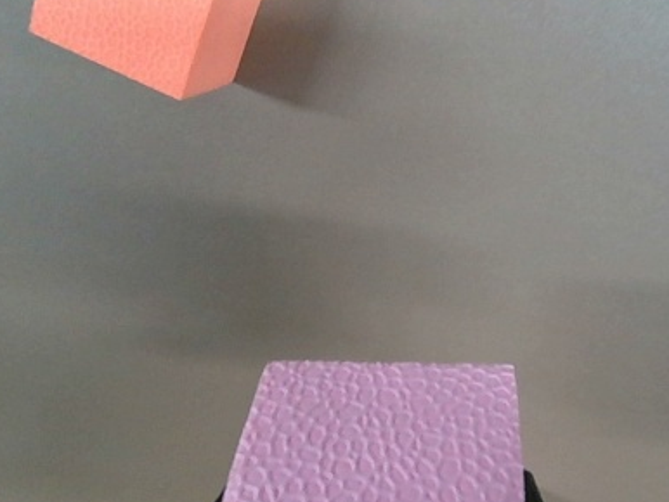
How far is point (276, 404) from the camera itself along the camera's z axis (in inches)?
5.78

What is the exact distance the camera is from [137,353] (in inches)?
14.57

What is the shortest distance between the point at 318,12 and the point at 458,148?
8.4 centimetres

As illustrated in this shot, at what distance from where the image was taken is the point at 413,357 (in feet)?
1.113

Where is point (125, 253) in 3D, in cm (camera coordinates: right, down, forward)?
(-10.3, 0.1, 35.1)

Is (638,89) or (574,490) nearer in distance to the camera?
(638,89)

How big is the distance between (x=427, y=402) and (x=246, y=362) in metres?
0.229

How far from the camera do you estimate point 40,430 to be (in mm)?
399

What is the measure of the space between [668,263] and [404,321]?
0.130m

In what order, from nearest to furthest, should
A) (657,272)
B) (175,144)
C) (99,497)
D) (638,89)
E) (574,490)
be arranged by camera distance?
(638,89) < (657,272) < (175,144) < (574,490) < (99,497)

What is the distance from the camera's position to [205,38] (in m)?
0.251

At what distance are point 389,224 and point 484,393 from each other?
183mm

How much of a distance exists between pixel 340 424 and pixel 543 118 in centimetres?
19.8

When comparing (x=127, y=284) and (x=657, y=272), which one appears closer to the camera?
(x=657, y=272)

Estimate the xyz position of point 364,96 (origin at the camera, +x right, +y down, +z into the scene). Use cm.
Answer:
(1.4, -6.9, 30.0)

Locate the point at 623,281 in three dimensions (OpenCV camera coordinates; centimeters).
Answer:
(13.7, 1.4, 30.4)

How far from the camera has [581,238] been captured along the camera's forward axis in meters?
0.301

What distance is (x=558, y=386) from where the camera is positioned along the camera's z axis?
32.9 cm

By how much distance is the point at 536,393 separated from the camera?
0.333m

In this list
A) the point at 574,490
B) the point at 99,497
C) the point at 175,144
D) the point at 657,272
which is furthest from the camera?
the point at 99,497

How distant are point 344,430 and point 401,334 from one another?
20.2cm

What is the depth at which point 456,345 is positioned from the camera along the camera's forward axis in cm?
33.2

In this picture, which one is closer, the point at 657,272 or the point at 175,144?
the point at 657,272
